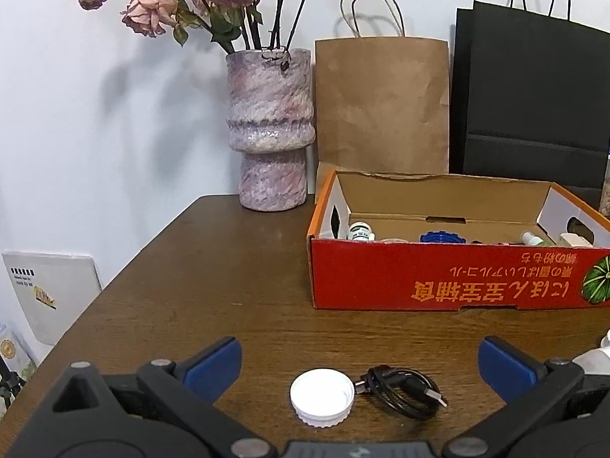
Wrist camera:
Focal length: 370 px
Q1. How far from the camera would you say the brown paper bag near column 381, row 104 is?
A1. 0.531 meters

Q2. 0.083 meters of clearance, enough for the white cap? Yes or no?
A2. yes

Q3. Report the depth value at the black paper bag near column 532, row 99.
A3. 0.476 meters

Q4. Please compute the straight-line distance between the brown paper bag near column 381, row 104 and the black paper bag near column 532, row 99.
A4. 0.228 meters

